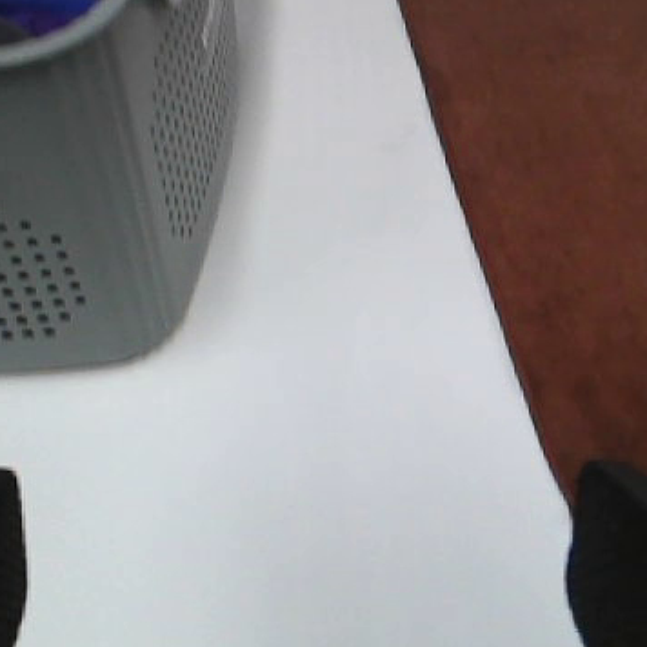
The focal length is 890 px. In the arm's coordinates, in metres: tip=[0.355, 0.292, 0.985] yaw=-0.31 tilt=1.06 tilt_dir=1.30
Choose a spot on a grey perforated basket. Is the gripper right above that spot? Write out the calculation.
Grey perforated basket: pixel (24, 238)
Spot straight below the gripper: below the image
Gap right in the image ≈ -0.123 m
Gap up in the image ≈ 0.215 m
Image right, in the arm's axes = (cos(yaw), sin(yaw)) = (cos(-0.31), sin(-0.31)) = (0.952, -0.305)
Image up, in the arm's axes = (-sin(yaw), cos(yaw)) = (0.305, 0.952)
Move = gap right · image right + gap up · image up = -0.123 · (0.952, -0.305) + 0.215 · (0.305, 0.952) = (-0.052, 0.242) m
Goal = tip + move = (0.355, 0.292) + (-0.052, 0.242) = (0.303, 0.534) m
Length of the move = √((-0.052)² + 0.242²) = 0.248 m
Lined up (within 0.02 m)? 0.248 ≥ 0.02, so no
